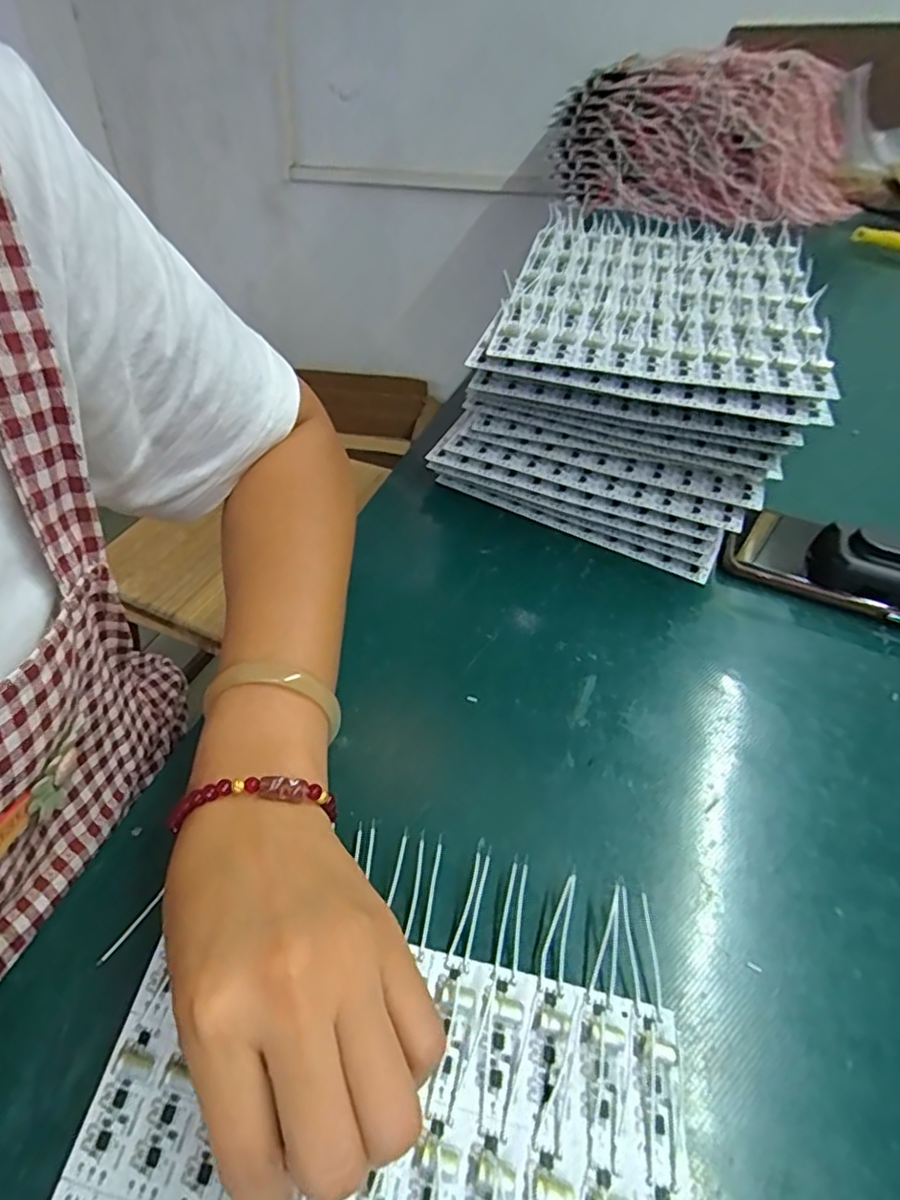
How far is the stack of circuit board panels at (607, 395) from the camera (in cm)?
47.6
